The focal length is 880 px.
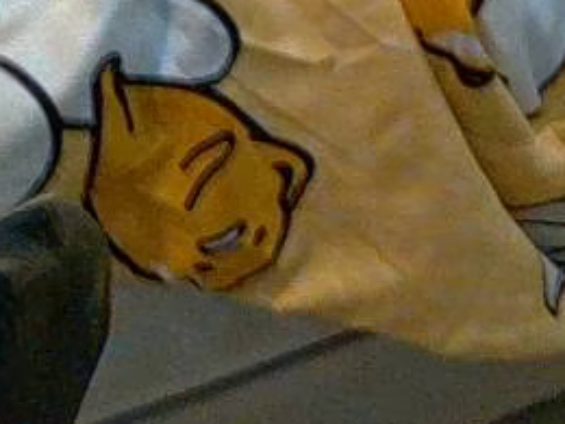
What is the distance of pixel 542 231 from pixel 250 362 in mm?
216

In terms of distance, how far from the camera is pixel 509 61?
20.30 inches

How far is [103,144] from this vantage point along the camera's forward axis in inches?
17.24

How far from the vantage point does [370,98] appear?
47.0 cm

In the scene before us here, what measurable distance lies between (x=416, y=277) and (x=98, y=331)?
42.6 centimetres

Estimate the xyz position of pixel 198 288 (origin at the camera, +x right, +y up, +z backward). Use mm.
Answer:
(-47, -43, -504)

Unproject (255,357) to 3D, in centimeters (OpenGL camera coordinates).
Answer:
(-1.9, -10.0, -61.3)

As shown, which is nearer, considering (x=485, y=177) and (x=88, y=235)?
(x=88, y=235)

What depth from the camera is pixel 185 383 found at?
1.984 feet

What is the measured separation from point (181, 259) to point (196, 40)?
0.123 m

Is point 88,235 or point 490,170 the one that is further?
point 490,170

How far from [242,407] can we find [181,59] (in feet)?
0.975

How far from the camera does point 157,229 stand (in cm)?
48.1

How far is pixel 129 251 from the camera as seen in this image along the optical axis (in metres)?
0.482

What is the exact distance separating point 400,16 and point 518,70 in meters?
0.105

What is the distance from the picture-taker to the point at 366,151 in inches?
19.04

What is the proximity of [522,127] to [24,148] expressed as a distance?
0.920ft

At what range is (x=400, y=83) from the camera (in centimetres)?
46.7

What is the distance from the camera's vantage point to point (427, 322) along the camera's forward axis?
529 mm

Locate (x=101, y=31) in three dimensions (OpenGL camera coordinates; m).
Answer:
(-0.088, 0.087, -0.426)

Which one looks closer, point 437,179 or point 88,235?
point 88,235
